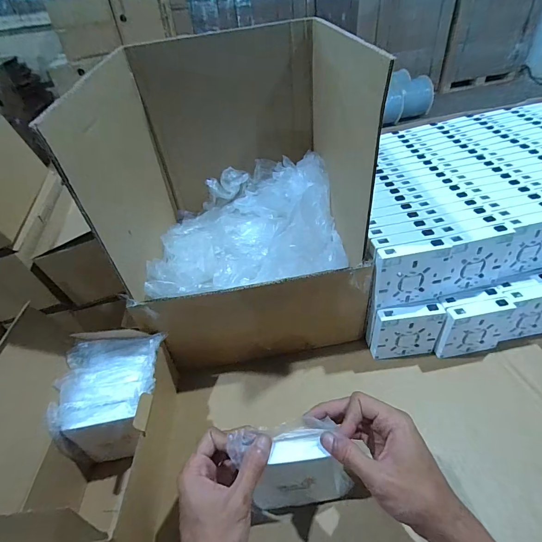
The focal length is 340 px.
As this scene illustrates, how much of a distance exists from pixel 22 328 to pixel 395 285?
0.436 m

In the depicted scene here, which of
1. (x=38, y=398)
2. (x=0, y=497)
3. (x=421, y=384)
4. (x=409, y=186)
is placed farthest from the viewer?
(x=409, y=186)

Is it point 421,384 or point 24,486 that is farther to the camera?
point 421,384

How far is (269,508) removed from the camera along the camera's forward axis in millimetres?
357

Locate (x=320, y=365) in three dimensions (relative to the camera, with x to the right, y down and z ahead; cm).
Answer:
(7.1, 13.5, 48.1)

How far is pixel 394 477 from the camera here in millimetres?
276

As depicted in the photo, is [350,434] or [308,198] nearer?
[350,434]

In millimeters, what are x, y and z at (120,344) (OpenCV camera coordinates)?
(-188, 91, 418)

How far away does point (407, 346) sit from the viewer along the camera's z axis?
0.473 meters

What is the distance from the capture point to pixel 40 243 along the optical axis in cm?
45.1

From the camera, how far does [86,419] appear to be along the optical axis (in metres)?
0.354

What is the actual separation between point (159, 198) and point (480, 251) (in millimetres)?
468

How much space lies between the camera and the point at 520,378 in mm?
446

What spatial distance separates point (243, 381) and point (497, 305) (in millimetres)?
354

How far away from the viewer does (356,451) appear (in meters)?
0.300

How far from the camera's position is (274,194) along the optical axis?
0.592m

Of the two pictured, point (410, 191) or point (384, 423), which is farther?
point (410, 191)

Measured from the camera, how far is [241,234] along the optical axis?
1.812ft

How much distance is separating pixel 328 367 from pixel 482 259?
246 millimetres

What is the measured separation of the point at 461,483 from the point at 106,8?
2758mm

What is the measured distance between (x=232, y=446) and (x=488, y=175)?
52.1cm

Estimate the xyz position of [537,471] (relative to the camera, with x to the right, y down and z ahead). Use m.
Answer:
(0.294, 0.221, 0.370)

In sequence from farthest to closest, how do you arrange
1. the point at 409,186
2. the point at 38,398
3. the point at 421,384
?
the point at 409,186 → the point at 421,384 → the point at 38,398
